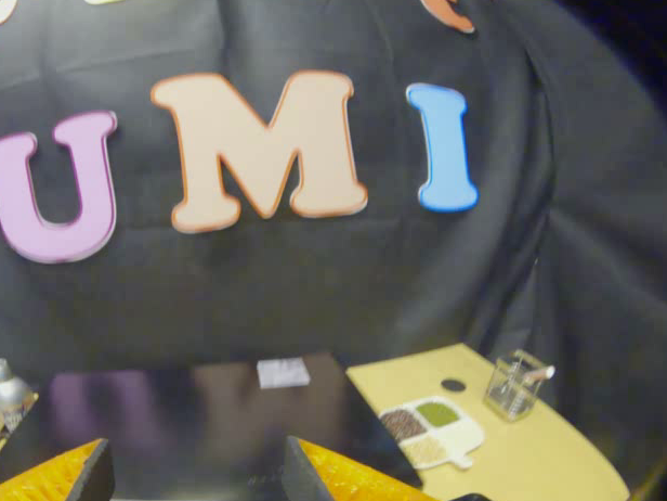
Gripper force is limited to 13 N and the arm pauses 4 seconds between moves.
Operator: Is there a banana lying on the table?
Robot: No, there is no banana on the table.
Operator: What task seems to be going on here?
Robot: The gripper is open over a tabletop, perhaps about to pick something up, but the exact task isn't clear.
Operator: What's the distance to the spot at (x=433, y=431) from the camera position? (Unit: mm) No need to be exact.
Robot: around 473 millimetres
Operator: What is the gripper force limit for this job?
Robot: 13 N
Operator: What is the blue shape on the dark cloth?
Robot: It is a capital letter I.
